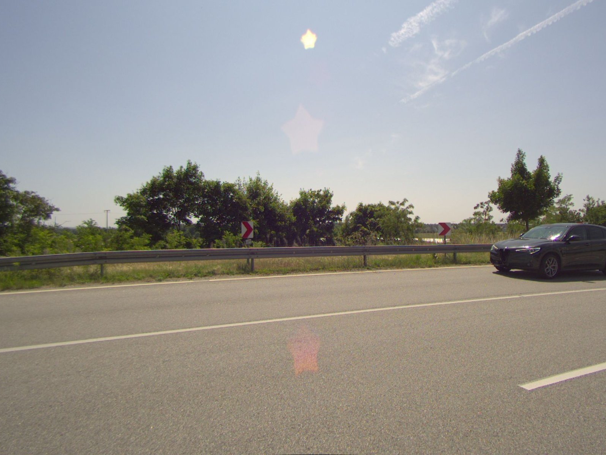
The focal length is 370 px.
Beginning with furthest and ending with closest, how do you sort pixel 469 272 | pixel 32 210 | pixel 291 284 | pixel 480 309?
pixel 32 210, pixel 469 272, pixel 291 284, pixel 480 309

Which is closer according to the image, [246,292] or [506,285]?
[246,292]

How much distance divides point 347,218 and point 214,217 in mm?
14241

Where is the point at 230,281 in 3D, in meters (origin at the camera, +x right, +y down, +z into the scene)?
(-1.79, 1.27, 9.23)

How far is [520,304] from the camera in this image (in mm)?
7147

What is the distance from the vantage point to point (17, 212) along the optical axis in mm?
22331

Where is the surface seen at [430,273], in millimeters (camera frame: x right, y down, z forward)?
(3813, 1327, 10946)

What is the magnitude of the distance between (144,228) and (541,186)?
94.7 ft

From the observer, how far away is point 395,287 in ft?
28.3

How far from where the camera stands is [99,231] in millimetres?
22968

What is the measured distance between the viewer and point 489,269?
12.0m

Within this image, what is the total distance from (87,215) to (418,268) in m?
19.9

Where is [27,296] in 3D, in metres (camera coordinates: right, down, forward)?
(-5.20, 1.26, 7.28)

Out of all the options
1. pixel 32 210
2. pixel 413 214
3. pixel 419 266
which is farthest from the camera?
pixel 413 214

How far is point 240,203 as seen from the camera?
93.5ft

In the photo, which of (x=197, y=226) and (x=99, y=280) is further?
(x=197, y=226)

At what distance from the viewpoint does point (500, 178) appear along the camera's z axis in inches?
1088

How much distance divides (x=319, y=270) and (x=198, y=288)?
4.11m

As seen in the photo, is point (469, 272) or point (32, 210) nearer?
point (469, 272)

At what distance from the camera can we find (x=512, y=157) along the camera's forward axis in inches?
1114

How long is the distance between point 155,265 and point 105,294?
172 inches

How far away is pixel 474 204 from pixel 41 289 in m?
41.5

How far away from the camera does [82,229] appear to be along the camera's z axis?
22.0 m
